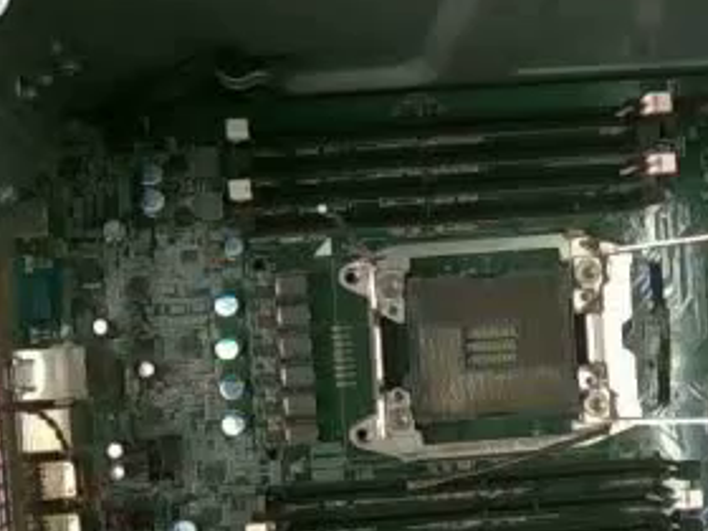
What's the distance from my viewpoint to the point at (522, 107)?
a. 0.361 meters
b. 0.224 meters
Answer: a
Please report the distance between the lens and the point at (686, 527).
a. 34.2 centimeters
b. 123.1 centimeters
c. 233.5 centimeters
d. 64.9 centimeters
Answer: a
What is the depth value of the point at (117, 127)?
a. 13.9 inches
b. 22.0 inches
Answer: a
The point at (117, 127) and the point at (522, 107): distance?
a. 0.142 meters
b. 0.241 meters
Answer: a
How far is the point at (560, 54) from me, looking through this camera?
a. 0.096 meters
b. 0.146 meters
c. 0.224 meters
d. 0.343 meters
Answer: d
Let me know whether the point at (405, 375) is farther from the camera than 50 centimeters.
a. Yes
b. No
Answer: b
